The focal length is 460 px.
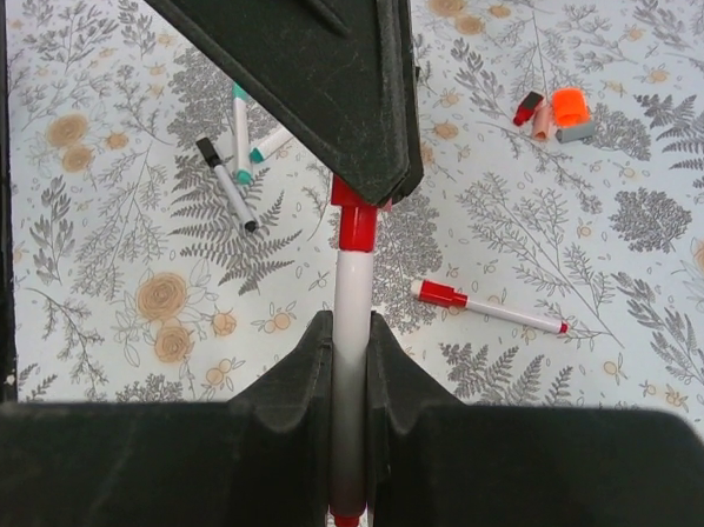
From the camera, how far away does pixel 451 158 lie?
15.61 inches

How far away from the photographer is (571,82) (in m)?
0.426

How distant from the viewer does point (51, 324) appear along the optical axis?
1.158ft

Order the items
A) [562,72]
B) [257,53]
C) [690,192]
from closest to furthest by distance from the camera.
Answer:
[257,53], [690,192], [562,72]

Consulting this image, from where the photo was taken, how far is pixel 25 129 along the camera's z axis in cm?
44.4

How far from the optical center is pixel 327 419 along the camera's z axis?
0.108 meters

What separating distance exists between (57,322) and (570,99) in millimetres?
460

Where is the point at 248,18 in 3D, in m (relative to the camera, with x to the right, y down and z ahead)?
(-0.021, -0.051, 0.095)

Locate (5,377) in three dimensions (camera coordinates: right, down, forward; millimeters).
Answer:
(-255, 84, 337)

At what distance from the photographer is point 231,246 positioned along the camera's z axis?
37.2cm

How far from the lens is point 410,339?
0.330 m

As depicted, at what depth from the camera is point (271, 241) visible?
1.220 ft

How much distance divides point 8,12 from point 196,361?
49.3 centimetres

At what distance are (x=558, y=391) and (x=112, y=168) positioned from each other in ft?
1.340

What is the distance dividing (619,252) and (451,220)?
129 millimetres

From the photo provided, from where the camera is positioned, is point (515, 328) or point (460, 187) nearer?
point (515, 328)

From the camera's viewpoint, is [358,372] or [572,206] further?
[572,206]

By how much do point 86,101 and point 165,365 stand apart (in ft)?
0.962

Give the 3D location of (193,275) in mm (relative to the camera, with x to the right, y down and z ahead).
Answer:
(-124, 10, 363)

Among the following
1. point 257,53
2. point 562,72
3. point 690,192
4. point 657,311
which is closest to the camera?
point 257,53

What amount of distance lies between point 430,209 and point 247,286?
157mm

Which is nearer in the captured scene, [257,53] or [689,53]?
[257,53]

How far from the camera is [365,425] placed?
113 mm
